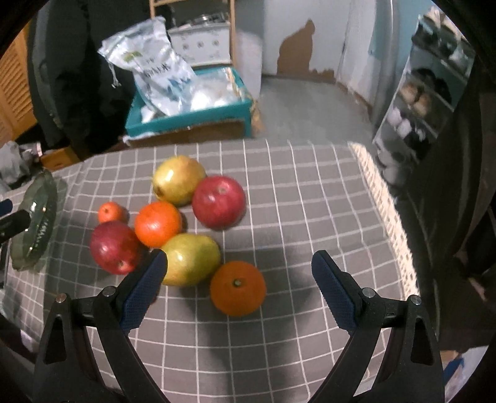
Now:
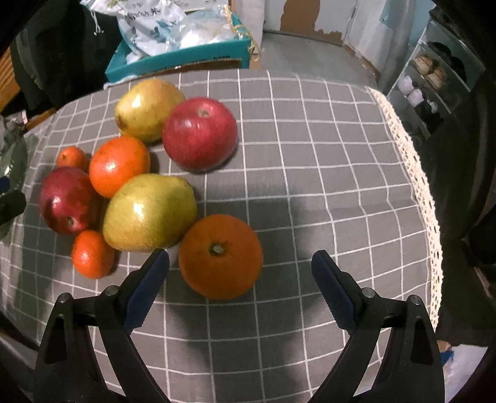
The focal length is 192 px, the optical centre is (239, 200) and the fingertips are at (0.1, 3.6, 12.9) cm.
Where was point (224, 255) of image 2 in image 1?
[241, 287]
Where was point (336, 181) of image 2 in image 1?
[319, 230]
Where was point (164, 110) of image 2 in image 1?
[191, 184]
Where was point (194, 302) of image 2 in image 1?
[218, 320]
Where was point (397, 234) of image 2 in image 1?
[370, 266]
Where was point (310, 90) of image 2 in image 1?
[301, 156]
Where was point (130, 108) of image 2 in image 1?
[166, 181]
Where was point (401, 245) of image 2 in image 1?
[373, 274]
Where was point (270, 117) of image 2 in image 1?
[269, 183]
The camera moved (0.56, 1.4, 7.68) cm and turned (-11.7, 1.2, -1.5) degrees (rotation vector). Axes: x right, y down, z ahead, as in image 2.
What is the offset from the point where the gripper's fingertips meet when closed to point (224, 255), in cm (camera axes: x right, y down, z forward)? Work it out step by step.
In image 1: (241, 287)
Lens distortion: too large to triangulate
Depth ≈ 11.6 cm
Right of the camera = (x - centre x) * depth / focal length = (224 - 239) * 11.6 / 192 = -0.9 cm
Down from the camera = (y - centre y) * depth / focal length = (255 - 200) * 11.6 / 192 = 3.3 cm
Offset = (right, down, depth) - fingertips = (-0.9, 3.3, 11.6) - (0.1, 3.6, 12.9) = (-1.0, -0.3, -1.3) cm
Between the fingers? yes
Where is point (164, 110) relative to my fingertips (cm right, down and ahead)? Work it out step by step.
In image 1: (191, 184)
Lens distortion: too large to triangulate
Depth ≈ 16.4 cm
Right of the camera ≈ -7.5 cm
Down from the camera ≈ -8.9 cm
Offset = (right, down, depth) - fingertips = (-7.5, -8.9, 16.4) - (0.1, 3.6, 12.9) = (-7.6, -12.5, 3.5) cm
Between the fingers? no
